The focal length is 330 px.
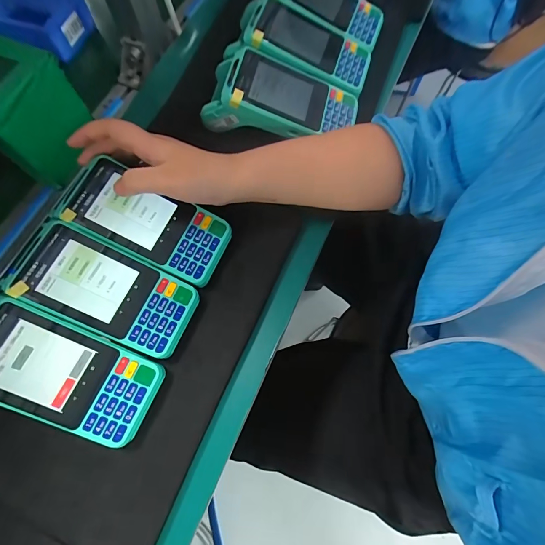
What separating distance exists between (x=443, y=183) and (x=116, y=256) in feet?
1.01

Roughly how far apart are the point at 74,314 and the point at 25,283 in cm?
4.7

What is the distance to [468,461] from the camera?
0.23 m

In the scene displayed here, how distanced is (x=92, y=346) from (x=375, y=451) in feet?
1.23

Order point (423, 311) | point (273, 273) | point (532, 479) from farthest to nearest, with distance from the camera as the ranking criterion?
point (273, 273)
point (423, 311)
point (532, 479)

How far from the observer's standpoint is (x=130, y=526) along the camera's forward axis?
267 mm

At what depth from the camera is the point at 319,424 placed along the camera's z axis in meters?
0.48

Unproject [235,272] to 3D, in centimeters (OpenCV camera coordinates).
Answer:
(-3.9, 0.0, 34.2)

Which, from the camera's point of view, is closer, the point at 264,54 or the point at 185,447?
the point at 185,447

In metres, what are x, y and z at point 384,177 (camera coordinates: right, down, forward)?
(0.111, -0.094, 0.326)

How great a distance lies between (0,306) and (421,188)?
0.39 metres

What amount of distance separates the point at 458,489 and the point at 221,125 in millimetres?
402

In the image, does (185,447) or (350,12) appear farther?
(350,12)

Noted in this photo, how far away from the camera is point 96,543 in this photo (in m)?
0.26

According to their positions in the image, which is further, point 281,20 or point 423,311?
point 281,20

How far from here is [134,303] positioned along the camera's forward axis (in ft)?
0.97

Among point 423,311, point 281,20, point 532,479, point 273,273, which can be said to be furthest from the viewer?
point 281,20

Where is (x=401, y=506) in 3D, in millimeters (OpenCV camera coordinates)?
(166, 301, 422)

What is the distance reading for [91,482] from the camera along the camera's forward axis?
0.902ft

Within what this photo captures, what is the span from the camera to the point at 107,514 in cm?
26.7

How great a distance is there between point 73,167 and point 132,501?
32.9 centimetres

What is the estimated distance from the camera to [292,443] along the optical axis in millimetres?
477

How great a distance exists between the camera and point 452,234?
0.901 ft
